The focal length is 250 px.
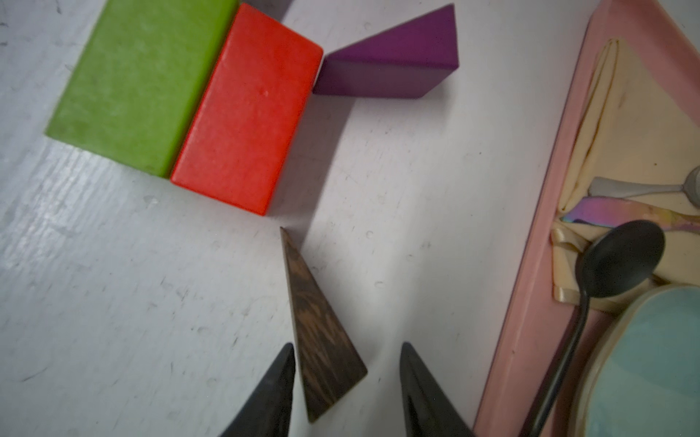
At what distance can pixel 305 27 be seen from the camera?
0.114m

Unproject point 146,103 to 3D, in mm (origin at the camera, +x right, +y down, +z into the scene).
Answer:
(-58, -30, 71)

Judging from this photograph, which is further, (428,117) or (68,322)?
(428,117)

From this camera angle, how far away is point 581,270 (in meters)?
0.156

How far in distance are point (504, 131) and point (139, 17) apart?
6.89 inches

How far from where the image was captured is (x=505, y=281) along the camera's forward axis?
149 millimetres

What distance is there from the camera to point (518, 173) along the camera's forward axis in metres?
0.153

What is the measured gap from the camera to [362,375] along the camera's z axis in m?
0.091

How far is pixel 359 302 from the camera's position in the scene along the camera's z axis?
0.121 meters

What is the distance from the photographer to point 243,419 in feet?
0.202

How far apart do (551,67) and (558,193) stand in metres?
0.080

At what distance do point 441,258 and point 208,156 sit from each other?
11.9 centimetres

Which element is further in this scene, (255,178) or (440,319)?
(440,319)

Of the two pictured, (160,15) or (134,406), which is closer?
(160,15)

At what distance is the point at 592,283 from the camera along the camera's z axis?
156 mm

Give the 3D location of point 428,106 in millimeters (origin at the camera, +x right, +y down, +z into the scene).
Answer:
(44, -55, 134)

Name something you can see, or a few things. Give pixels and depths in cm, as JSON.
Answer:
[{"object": "red brick", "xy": [247, 110], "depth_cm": 7.9}, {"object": "dark brown wedge", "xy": [318, 332], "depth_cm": 8.6}]

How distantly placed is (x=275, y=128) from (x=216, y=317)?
7.6cm
